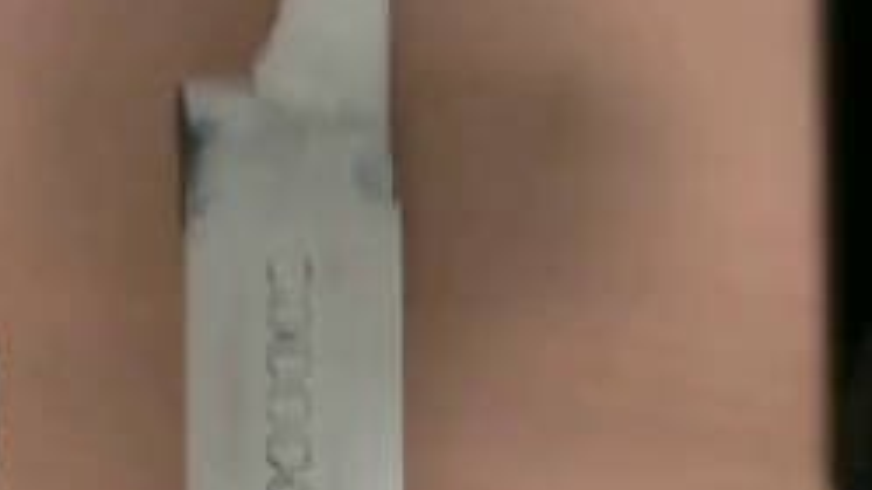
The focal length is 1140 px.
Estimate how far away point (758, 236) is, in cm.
24.4
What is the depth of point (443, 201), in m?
0.24
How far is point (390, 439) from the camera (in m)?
0.23
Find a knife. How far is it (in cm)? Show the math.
Pixel: (285, 131)
Endpoints: (186, 337), (399, 338)
Apparent size = sqrt((399 - 186)^2 + (338 - 337)^2) = 213 px
True size: about 4.3 cm
Depth = focal length * true size / apparent size = 1140 * 4.3 / 213 = 23.0 cm
